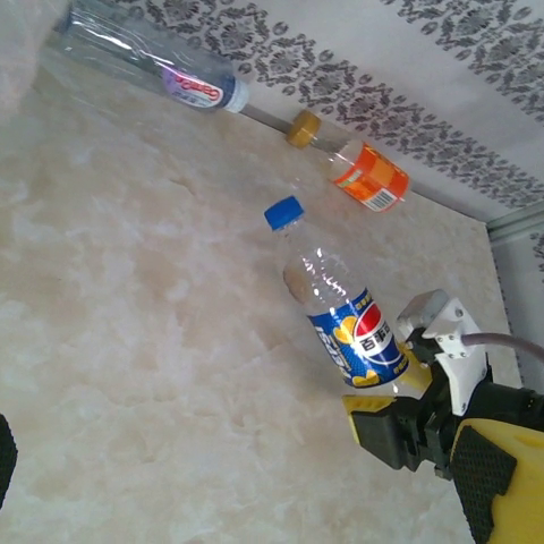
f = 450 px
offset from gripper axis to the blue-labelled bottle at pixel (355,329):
10.0 cm right, 12.5 cm down
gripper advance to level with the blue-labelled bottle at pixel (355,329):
23.6 cm
